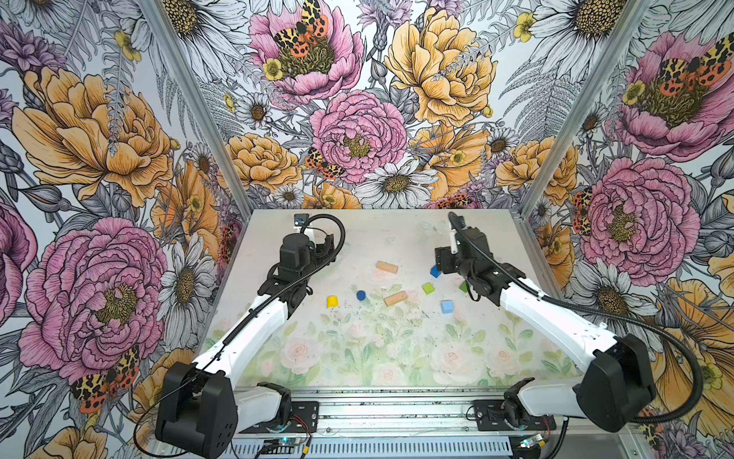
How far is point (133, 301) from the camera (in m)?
0.672
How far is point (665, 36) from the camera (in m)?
0.675
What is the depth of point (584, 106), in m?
0.907
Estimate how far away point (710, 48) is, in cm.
58.8
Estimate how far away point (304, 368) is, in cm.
83.1
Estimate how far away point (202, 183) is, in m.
0.938
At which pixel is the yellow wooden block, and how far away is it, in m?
(332, 301), 0.960 m
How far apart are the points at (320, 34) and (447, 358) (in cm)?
97.5
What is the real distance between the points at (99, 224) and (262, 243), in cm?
54.1
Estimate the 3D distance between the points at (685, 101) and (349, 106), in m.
0.824
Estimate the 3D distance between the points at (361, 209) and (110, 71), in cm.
84.1
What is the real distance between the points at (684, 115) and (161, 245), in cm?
127.9
